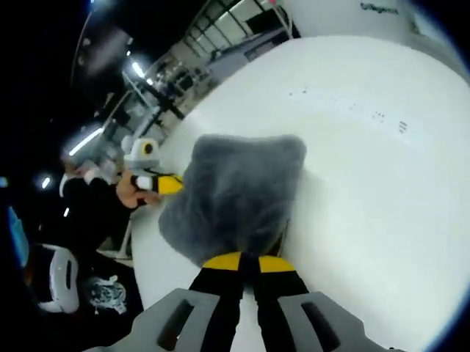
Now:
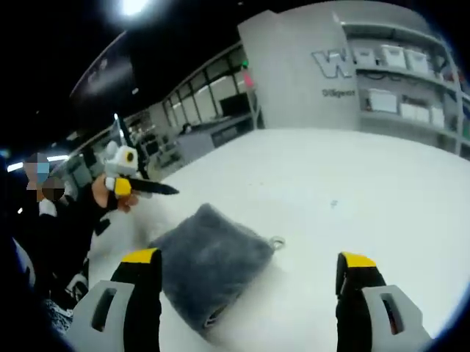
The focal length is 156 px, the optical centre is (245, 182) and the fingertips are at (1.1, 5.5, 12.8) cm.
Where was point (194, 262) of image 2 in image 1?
[213, 202]
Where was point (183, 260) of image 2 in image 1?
[200, 206]
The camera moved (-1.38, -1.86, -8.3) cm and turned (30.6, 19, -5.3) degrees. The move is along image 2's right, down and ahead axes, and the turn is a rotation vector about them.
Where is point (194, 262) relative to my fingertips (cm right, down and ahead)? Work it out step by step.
Same point in image 1: (213, 202)
Lens distortion: too large to triangulate
Depth ≈ 17.5 cm
Right of the camera ≈ -6.7 cm
Down from the camera ≈ 10.3 cm
From the fingertips = (right, down, depth) - fingertips = (-6.7, 10.3, 17.5) - (1.1, 5.5, 12.8) = (-7.8, 4.8, 4.7) cm
Between the fingers? no
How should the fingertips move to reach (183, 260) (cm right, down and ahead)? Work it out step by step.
Same point in image 1: (200, 206)
Lens distortion: too large to triangulate
Depth ≈ 17.6 cm
Right of the camera ≈ -8.2 cm
Down from the camera ≈ 10.4 cm
From the fingertips = (right, down, depth) - fingertips = (-8.2, 10.4, 17.6) - (1.1, 5.5, 12.8) = (-9.3, 4.9, 4.8) cm
Between the fingers? no
